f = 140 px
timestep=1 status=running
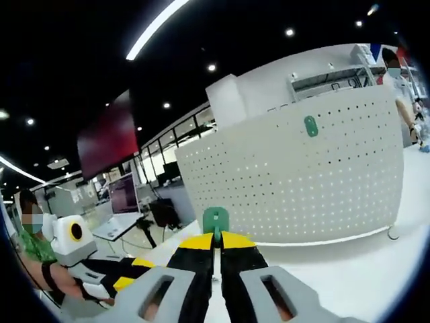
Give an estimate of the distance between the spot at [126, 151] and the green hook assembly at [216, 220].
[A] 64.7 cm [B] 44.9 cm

A

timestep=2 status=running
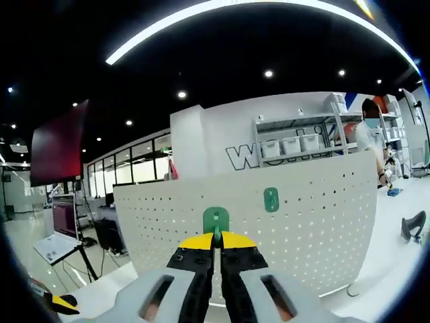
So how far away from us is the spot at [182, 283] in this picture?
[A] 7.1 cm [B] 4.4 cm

B

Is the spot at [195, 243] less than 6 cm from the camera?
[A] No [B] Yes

A

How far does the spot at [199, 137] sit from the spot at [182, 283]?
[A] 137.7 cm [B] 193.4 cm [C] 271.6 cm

C

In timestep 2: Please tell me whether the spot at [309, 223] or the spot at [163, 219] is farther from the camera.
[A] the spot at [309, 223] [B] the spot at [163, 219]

B

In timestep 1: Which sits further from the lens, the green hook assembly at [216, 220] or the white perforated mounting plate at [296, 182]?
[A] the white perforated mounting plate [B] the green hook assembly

A

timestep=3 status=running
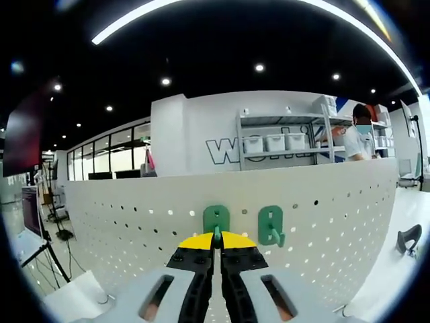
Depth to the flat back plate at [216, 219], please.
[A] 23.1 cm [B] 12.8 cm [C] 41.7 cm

B

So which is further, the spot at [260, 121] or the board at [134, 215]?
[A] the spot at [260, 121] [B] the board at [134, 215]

A

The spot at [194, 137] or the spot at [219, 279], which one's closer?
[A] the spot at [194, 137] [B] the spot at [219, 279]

B

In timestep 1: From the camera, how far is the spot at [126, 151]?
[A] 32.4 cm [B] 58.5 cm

B

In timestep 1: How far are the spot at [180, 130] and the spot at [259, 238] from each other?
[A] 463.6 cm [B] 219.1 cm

A

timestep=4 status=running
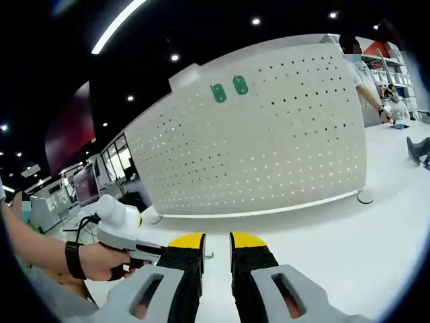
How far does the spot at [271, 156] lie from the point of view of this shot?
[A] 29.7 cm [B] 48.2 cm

A

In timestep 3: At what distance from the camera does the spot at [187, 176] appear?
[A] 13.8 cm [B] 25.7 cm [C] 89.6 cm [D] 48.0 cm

A

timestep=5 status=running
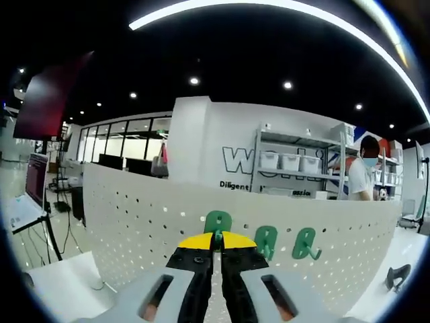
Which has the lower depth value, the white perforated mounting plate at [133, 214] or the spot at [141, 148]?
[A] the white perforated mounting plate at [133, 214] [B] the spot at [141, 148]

A

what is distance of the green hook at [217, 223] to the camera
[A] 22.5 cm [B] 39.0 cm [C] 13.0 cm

C

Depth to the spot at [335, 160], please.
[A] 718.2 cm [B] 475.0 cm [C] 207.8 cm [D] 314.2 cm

C

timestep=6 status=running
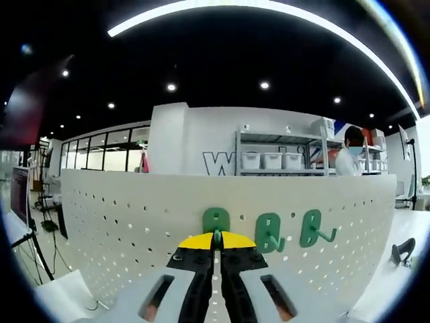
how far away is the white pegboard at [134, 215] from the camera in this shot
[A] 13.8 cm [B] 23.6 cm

A

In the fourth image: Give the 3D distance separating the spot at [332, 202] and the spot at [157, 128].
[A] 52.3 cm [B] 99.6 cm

A

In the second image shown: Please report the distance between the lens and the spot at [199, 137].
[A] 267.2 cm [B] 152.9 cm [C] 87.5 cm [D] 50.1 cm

A

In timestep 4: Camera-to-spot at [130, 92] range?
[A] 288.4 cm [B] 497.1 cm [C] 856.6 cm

A

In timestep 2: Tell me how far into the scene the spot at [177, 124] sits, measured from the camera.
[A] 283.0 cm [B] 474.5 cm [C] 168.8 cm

A

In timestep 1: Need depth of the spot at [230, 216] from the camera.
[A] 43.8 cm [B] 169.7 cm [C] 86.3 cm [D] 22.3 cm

A

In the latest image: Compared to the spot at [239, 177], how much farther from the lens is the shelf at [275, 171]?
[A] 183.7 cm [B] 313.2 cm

A

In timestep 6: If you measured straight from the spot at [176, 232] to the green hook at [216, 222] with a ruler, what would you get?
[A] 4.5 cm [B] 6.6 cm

A

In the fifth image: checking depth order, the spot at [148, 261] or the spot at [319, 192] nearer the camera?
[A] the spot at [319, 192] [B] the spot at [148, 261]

B

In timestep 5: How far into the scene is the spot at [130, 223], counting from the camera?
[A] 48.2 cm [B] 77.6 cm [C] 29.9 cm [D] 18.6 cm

D

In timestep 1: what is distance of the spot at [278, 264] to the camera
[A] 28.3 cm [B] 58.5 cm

A

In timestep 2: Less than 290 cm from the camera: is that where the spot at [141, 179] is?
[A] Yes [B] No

B

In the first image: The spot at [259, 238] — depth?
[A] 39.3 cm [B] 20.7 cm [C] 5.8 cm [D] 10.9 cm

A

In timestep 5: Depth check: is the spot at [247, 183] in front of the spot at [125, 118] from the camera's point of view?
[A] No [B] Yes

B

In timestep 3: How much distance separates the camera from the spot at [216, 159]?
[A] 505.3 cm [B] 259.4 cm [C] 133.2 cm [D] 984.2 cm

B

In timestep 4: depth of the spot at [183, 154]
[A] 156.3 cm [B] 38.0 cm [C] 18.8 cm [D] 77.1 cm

B

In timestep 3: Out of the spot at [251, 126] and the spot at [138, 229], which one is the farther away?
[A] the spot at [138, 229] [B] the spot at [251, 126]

B

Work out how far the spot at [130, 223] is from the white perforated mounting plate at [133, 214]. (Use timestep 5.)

2.0 cm

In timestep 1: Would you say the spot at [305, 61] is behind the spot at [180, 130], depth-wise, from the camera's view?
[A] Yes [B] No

B

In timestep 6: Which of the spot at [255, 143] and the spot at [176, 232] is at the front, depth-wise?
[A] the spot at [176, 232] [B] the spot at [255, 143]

A

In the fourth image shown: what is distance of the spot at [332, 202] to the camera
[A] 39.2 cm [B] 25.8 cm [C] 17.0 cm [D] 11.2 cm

B

